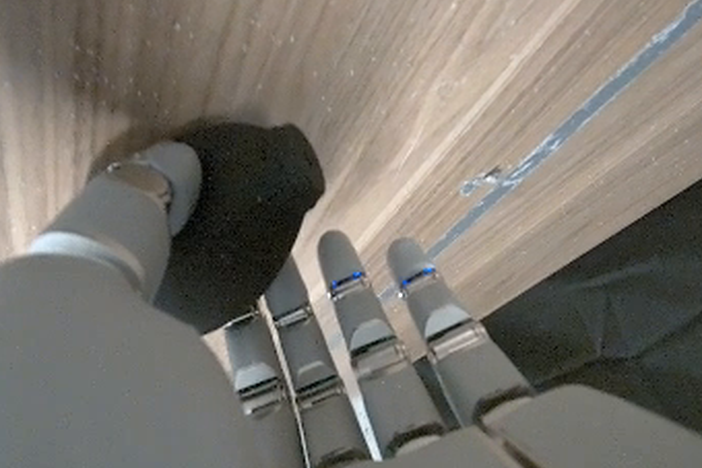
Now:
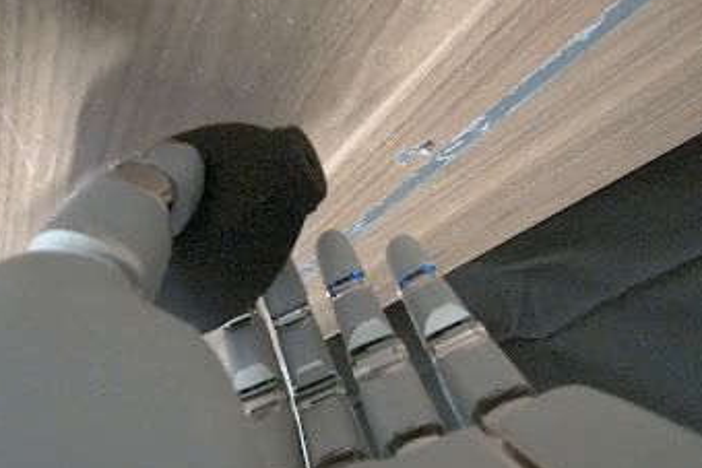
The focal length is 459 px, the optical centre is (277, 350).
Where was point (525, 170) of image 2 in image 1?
[599, 182]
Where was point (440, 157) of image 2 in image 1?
[507, 182]
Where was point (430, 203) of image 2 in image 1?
[496, 229]
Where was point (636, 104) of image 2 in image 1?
out of view
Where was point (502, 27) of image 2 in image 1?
[572, 42]
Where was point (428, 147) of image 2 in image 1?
[494, 174]
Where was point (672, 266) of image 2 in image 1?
out of view
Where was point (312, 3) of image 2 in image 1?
[373, 51]
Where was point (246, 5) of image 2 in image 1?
[307, 64]
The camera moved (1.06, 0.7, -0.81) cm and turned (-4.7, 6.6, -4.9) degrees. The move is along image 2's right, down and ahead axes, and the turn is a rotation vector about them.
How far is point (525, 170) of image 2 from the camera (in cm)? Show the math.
Same point in image 1: (599, 182)
Lens distortion: small, but non-square pixels can throw off triangulation
Estimated depth ≈ 33.7 cm
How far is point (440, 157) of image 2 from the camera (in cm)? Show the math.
Same point in image 1: (507, 182)
Lens distortion: small, but non-square pixels can throw off triangulation
Estimated depth ≈ 27.9 cm
